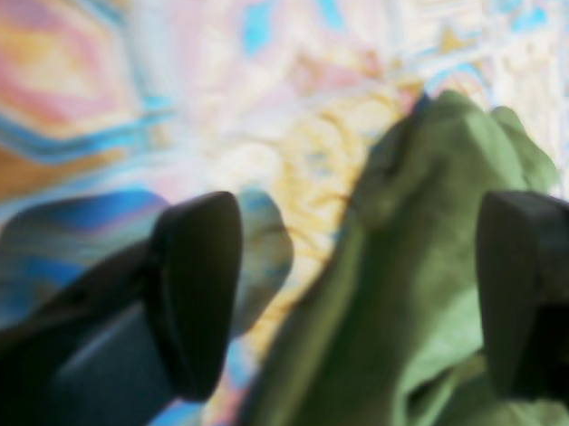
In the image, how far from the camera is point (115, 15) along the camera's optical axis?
0.416 feet

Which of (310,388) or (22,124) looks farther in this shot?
(310,388)

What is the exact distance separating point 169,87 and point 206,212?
5.1 cm

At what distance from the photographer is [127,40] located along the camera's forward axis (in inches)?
5.08

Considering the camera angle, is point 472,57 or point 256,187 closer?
point 256,187

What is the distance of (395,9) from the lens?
0.192 meters

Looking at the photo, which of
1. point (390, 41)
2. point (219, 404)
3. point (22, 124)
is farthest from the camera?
point (390, 41)

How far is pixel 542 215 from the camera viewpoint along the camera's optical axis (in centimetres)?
7.7

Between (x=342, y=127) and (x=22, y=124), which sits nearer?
(x=22, y=124)

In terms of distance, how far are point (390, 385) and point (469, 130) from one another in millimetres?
101

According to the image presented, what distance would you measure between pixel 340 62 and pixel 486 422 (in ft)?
0.487

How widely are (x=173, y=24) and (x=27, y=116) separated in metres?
0.042

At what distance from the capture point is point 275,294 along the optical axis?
16.3 centimetres

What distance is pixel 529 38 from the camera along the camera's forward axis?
0.273 m

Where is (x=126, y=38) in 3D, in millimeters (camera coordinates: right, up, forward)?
(-36, 41, 129)

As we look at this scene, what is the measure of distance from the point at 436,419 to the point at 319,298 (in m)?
0.067

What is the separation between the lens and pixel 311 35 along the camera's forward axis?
16.6 centimetres

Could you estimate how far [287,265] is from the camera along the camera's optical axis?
0.166 metres

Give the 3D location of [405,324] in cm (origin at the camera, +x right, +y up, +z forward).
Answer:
(4.0, -3.7, 15.7)

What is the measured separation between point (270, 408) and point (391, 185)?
92 mm

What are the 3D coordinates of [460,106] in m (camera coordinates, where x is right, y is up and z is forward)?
(0.072, 0.044, 0.196)

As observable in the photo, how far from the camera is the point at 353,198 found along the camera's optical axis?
18.5 centimetres

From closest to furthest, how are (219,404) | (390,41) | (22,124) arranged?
(22,124), (219,404), (390,41)
